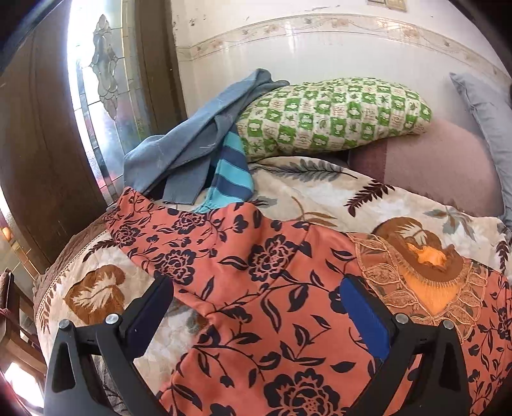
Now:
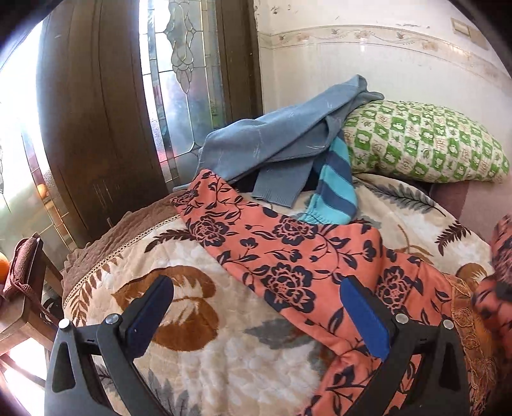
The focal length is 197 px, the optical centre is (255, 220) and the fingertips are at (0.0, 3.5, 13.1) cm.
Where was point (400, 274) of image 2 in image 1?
[280, 240]
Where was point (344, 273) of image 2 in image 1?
[217, 248]
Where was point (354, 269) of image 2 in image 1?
[224, 242]
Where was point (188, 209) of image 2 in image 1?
[112, 222]
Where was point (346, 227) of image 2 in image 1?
[224, 208]
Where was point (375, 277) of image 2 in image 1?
[247, 247]
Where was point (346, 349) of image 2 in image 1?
[209, 311]
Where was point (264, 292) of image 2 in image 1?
[153, 273]
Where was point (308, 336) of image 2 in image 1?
[185, 304]
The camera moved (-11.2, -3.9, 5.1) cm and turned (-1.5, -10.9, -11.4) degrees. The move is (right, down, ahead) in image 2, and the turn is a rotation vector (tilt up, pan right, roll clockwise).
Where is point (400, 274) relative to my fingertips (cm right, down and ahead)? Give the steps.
Match in image 1: (280, 240)
Lens distortion: too large to triangulate
Depth: about 19.8 cm
Right of the camera: about 18.9 cm
Down from the camera: about 7.1 cm
Offset = (right, down, depth) - fingertips = (18.9, 7.1, 19.8) - (0.0, 3.5, 13.1) = (18.9, 3.6, 6.7) cm
Is that point where the fingertips would close? no
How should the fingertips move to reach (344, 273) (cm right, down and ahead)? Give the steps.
Match in image 1: (217, 248)
Lens distortion: too large to triangulate
Depth: about 21.0 cm
Right of the camera: about 10.5 cm
Down from the camera: about 6.3 cm
Offset = (right, down, depth) - fingertips = (10.5, 6.3, 21.0) - (0.0, 3.5, 13.1) = (10.5, 2.8, 7.9) cm
Is that point where the fingertips would close? no
